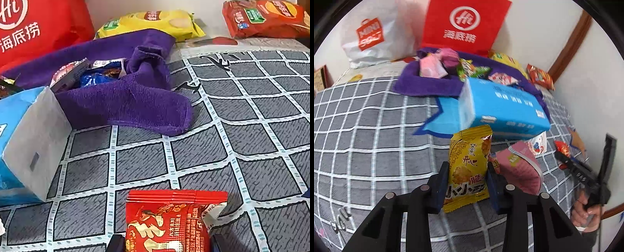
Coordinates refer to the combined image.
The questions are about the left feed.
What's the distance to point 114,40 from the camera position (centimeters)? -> 36.0cm.
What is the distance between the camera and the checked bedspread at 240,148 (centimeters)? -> 15.6cm.
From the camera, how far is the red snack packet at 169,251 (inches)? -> 3.6in.
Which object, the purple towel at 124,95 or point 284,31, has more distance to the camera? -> Point 284,31.
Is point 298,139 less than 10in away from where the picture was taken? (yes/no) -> Yes.
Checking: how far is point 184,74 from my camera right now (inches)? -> 10.3in.
